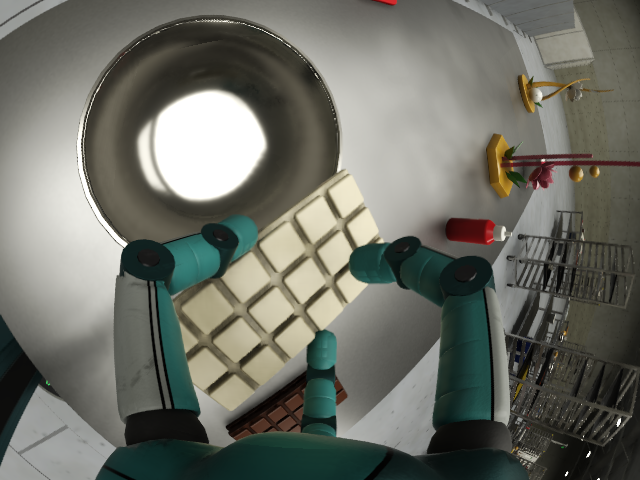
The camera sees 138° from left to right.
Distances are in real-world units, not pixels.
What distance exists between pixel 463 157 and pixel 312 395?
496 millimetres

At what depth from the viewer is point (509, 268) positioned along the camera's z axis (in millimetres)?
2946

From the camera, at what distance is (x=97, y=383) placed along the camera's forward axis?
171 millimetres

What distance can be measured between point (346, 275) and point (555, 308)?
41.286 feet

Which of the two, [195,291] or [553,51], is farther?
[553,51]

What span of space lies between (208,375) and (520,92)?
122.7 centimetres

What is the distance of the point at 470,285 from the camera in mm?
70

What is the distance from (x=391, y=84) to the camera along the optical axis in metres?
0.335

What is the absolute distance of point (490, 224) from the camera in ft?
1.183

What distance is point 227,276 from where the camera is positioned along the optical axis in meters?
0.122

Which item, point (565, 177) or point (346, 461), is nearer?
point (346, 461)

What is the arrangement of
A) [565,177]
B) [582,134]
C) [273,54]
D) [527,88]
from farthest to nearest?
[582,134] > [565,177] > [527,88] > [273,54]

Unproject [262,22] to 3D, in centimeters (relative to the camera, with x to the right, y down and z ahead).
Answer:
(-6.5, -24.7, 22.6)

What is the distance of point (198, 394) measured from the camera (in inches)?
9.05

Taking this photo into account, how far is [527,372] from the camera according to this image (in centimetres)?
188.9

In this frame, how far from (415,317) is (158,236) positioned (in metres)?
0.383

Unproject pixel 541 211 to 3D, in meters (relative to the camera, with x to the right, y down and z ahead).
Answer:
(4.458, -0.574, 4.027)

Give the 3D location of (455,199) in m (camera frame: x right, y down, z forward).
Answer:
(0.248, -0.074, 0.440)

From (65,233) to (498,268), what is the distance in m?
3.474

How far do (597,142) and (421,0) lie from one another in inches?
683.24

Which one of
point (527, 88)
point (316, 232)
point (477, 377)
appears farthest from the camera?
point (527, 88)

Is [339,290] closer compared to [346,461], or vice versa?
[346,461]

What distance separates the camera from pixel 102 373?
175 millimetres
